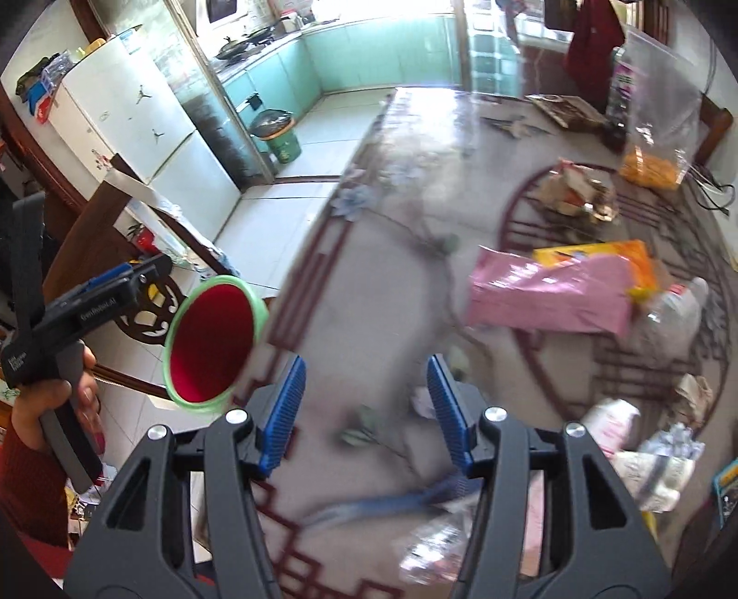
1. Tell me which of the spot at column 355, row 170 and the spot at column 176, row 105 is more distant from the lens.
The spot at column 176, row 105.
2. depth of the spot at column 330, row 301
Around 30.7 cm.
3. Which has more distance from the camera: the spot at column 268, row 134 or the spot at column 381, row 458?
The spot at column 268, row 134.
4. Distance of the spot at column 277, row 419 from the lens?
Around 8.3 cm.
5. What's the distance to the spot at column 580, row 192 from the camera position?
Around 23.6 cm.
